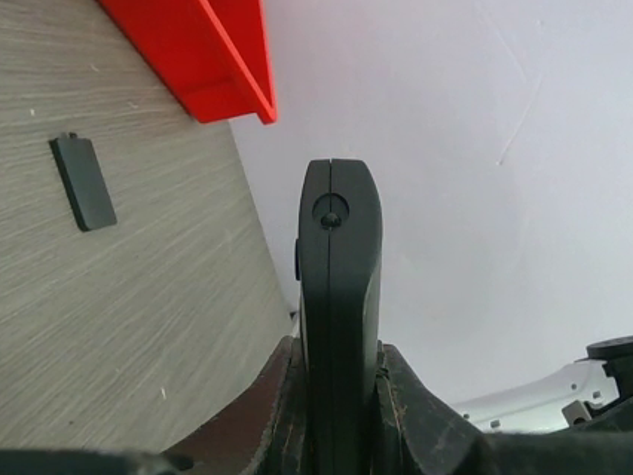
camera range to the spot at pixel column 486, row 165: 73.7 centimeters
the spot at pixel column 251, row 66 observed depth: 61.0 centimeters
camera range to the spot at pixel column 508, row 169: 73.4 centimeters
